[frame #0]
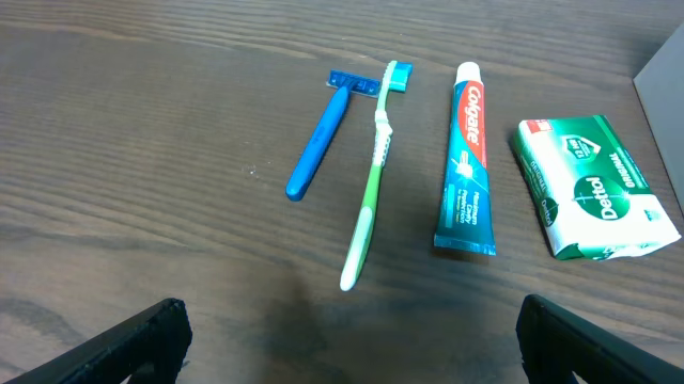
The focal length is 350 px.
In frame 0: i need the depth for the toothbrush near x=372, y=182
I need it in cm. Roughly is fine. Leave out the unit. 22
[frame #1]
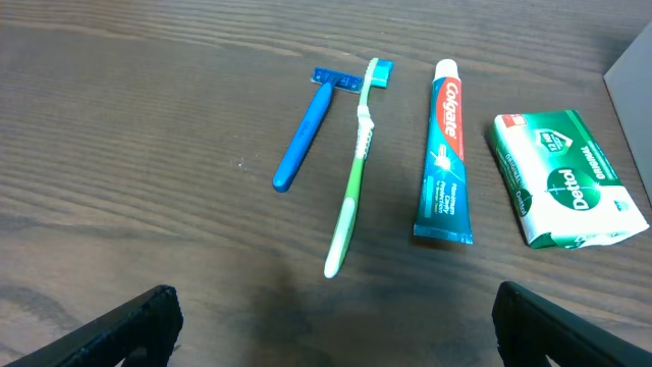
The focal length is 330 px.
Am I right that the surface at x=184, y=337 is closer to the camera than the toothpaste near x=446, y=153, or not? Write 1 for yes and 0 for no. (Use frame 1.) 1
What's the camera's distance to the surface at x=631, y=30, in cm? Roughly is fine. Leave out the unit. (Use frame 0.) 30
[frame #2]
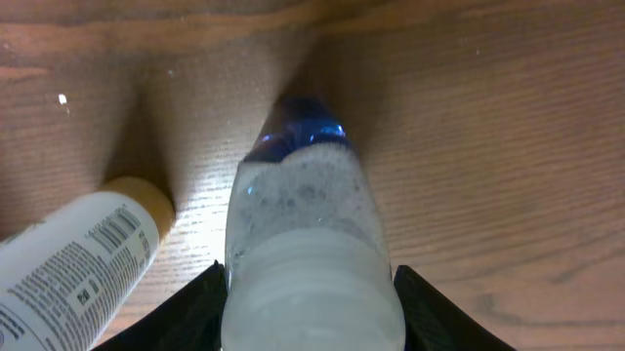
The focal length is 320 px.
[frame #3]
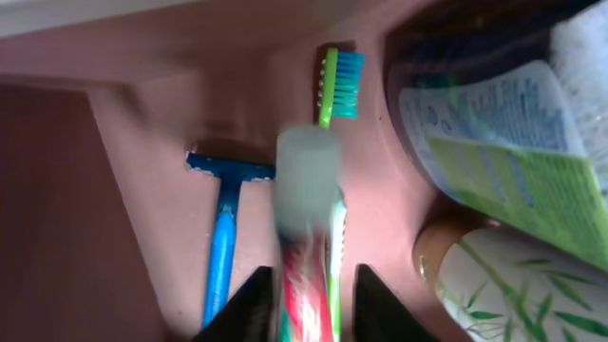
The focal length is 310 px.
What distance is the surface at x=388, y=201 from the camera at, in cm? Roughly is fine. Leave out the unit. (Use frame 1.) 22
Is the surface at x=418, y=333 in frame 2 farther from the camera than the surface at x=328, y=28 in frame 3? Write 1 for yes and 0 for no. 0
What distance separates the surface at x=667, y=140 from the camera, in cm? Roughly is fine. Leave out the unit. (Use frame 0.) 23
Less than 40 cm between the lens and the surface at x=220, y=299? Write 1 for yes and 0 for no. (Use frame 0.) 1
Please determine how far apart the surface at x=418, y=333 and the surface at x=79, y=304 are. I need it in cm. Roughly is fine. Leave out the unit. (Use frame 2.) 11
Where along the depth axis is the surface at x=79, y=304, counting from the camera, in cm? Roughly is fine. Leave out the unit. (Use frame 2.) 11
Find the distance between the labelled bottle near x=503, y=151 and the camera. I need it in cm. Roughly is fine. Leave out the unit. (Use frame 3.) 9
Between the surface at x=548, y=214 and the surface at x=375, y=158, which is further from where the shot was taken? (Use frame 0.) surface at x=375, y=158
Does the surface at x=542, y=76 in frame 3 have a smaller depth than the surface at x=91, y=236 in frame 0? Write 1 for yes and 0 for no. 1
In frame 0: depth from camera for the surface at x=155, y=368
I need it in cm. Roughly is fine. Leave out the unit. 8
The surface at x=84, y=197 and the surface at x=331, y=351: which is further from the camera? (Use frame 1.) surface at x=84, y=197
